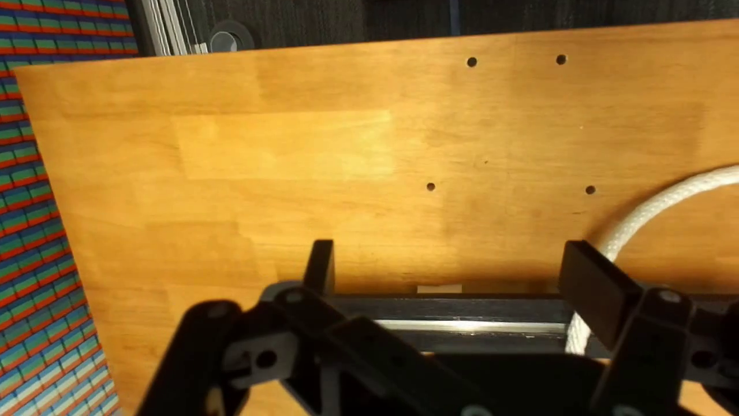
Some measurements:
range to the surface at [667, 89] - 382 millimeters
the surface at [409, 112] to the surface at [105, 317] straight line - 557 millimeters
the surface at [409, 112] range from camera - 441 millimeters
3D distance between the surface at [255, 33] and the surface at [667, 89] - 1082 millimeters
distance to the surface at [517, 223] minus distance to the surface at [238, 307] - 344 millimeters
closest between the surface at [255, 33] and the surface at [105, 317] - The surface at [105, 317]
